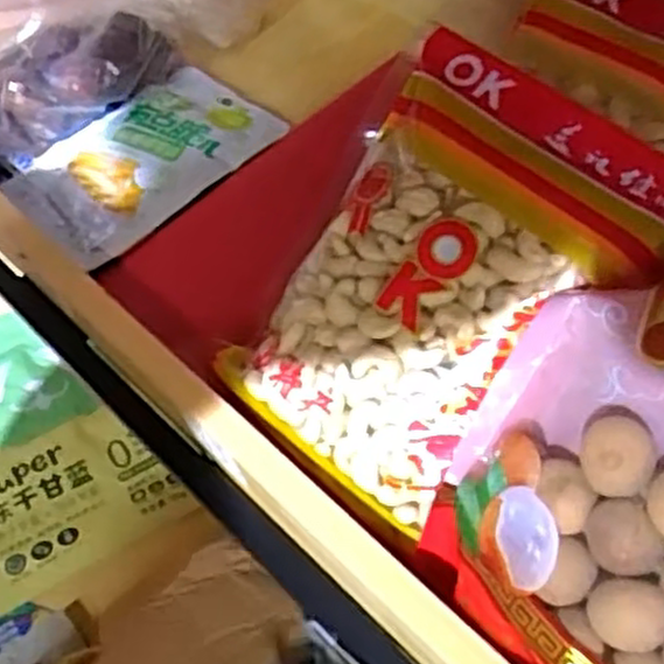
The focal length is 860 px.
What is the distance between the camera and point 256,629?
0.512 meters

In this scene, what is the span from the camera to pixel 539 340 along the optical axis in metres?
0.334

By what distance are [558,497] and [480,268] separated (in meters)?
0.104

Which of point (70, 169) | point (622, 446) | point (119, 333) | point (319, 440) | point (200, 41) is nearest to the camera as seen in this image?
point (622, 446)

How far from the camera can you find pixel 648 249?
0.341 metres

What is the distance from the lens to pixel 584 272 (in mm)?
343

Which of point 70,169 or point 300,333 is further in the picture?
point 70,169

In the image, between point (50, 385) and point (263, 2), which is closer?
point (263, 2)

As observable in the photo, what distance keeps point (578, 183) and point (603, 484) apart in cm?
12.9

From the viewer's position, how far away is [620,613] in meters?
0.282

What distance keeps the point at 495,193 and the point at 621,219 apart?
0.053 m

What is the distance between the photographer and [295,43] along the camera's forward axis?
24.42 inches

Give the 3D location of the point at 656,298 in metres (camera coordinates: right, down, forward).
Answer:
(0.116, -0.012, 0.304)

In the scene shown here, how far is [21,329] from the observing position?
95.7 centimetres

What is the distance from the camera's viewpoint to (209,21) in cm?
58.0

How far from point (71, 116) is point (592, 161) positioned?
33.3cm

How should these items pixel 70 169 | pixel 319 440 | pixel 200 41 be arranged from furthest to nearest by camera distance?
pixel 200 41 > pixel 70 169 > pixel 319 440

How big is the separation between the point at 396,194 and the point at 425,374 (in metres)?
0.084

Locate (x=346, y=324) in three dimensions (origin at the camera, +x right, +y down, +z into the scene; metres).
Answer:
(0.006, -0.003, 0.379)

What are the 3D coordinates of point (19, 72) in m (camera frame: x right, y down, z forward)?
(-0.195, -0.161, 0.542)

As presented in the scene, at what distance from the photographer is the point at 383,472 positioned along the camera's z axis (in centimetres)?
36.5

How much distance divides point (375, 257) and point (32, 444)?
60.0 centimetres

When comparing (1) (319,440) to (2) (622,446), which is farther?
(1) (319,440)
